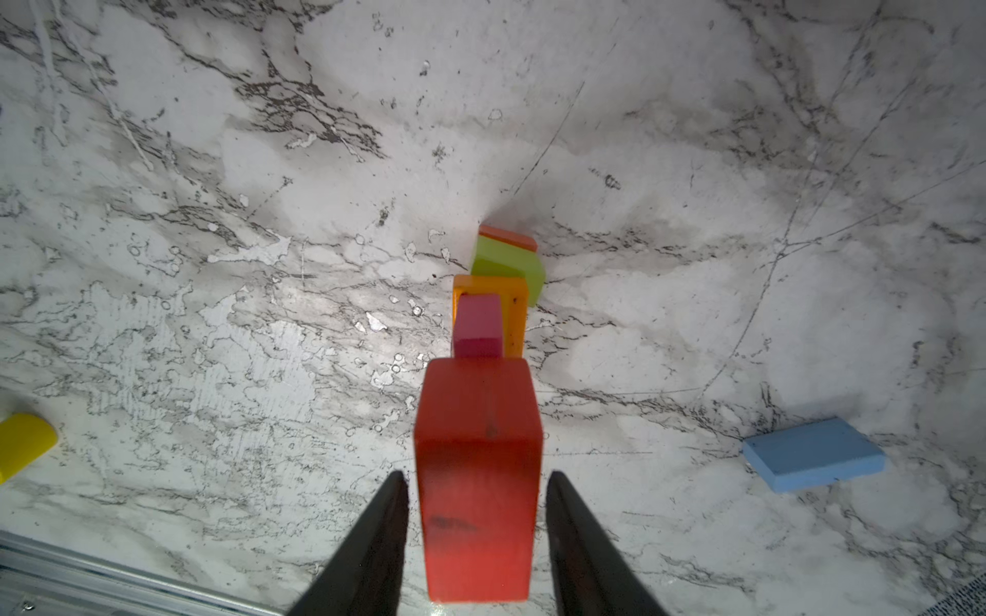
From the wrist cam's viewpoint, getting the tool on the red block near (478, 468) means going up.
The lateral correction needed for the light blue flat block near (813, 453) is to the right.
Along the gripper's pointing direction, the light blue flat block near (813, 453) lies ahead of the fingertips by eighty-three millimetres.
